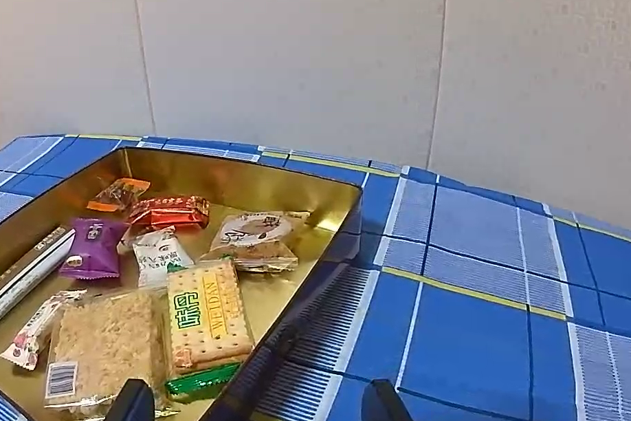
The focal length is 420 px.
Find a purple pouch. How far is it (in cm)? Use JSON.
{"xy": [90, 247], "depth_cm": 33.8}
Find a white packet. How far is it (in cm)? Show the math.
Position in the image: (159, 257)
Edge pixels: (137, 268), (179, 243)
Size in pixels = sqrt((179 - 137)**2 + (268 - 243)**2) = 49 px
Physical size ~ 4.1 cm
Depth = focal length * physical size / size in pixels = 420 * 4.1 / 49 = 35.1 cm
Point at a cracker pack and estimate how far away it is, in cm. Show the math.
Position in the image: (207, 320)
Edge pixels: (168, 323), (243, 305)
Size in pixels = sqrt((243 - 168)**2 + (323 - 305)**2) = 77 px
Physical size ~ 4.9 cm
Depth = focal length * physical size / size in pixels = 420 * 4.9 / 77 = 26.7 cm
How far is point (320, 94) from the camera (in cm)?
47.4
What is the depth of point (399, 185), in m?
0.42
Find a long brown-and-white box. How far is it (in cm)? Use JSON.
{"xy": [18, 283], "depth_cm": 33.1}
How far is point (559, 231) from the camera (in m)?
0.36
